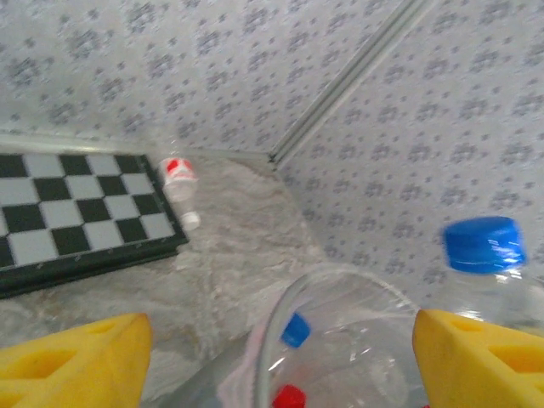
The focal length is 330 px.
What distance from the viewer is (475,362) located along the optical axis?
0.06 metres

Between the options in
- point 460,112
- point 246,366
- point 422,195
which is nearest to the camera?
point 246,366

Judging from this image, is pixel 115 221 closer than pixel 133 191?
Yes

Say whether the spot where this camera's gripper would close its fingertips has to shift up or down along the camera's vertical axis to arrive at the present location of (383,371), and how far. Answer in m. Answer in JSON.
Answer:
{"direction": "down", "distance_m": 0.135}

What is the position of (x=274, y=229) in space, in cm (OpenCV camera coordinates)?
(-0.5, 5.5, 73.1)

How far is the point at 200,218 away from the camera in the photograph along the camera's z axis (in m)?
0.62

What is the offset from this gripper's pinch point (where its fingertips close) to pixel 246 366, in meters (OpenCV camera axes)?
(-0.019, 0.060, 0.102)

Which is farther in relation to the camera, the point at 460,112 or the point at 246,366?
the point at 460,112

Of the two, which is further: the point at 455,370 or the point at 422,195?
the point at 422,195

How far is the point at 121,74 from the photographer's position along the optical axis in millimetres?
520

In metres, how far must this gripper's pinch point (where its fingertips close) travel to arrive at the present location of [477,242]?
0.10

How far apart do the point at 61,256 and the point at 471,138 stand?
70.9cm

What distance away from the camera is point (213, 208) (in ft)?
2.15

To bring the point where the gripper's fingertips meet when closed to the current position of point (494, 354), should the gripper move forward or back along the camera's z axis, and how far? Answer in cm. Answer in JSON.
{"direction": "back", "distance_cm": 2.7}

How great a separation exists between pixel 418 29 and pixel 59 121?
0.71 metres

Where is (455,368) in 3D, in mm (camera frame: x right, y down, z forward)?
(39, 36, 72)

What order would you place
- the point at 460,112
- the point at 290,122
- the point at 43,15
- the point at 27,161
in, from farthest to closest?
the point at 290,122 → the point at 460,112 → the point at 27,161 → the point at 43,15

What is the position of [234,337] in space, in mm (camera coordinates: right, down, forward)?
(-65, 205, 515)

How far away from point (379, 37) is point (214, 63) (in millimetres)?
383

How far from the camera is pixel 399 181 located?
74.3cm

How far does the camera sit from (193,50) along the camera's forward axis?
547 mm

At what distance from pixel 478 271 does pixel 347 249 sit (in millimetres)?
704

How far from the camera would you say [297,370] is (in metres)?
0.33

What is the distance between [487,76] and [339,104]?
1.044 feet

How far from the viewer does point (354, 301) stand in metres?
0.34

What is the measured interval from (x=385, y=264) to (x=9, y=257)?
69.0 centimetres

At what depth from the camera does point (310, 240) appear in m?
0.79
